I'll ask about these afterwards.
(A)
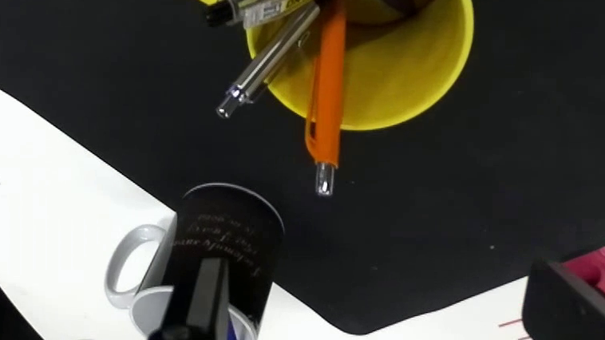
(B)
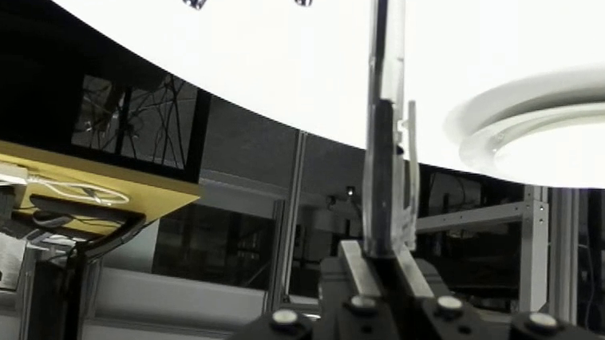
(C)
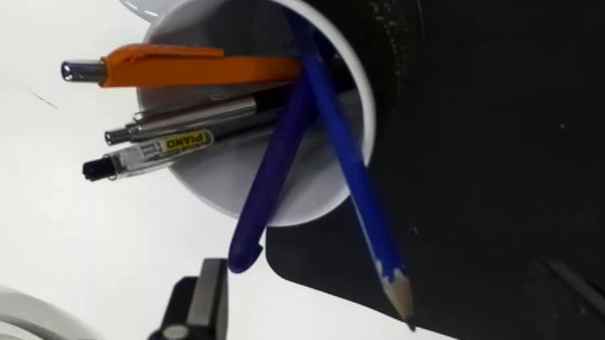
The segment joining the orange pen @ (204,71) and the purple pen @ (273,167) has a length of 4.3cm.
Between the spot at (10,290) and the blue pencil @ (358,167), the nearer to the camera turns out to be the blue pencil @ (358,167).
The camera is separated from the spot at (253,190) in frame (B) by 356.1cm.
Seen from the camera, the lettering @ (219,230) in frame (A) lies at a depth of 38.3cm.
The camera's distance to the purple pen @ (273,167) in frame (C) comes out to 21.5cm.
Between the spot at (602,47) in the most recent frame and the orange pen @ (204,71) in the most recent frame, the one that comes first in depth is the orange pen @ (204,71) in the most recent frame.
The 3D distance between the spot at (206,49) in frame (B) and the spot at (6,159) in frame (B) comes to 61.4cm.
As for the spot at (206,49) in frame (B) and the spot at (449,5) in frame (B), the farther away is the spot at (206,49) in frame (B).
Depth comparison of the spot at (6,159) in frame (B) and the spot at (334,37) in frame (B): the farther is the spot at (6,159) in frame (B).
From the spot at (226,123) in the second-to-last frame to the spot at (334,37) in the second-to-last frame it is 223.2cm.
